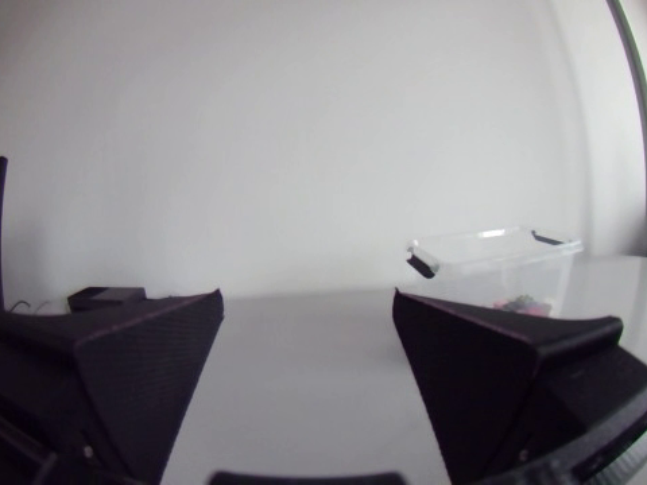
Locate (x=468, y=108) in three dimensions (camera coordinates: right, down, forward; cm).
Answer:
(41.0, -36.4, 72.4)

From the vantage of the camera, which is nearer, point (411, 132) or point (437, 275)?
point (437, 275)

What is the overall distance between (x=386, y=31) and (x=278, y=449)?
928 millimetres

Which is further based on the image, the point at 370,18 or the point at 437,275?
the point at 370,18

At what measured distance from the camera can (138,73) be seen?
0.68 m

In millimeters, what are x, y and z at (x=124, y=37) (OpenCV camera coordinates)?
(-627, -644, 650)

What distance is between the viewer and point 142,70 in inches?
26.80

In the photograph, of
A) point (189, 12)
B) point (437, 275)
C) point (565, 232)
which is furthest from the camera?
point (565, 232)

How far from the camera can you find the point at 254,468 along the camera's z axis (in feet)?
0.87

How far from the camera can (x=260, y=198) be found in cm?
76.6

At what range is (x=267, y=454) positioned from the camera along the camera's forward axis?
0.29m

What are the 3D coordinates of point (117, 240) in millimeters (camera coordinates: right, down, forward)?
(-623, 5, 780)

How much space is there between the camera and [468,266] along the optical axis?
360mm

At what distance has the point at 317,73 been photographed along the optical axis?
0.70 metres

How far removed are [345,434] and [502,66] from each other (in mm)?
988

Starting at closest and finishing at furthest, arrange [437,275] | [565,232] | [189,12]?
1. [437,275]
2. [189,12]
3. [565,232]

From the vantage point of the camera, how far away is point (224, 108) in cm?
71.6

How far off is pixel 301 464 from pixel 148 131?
856 mm

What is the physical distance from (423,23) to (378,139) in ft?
1.28

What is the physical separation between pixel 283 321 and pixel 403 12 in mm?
880

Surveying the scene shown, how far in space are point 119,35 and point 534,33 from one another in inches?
54.74

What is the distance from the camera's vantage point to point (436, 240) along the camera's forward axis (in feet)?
1.74

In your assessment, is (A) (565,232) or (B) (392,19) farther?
(A) (565,232)
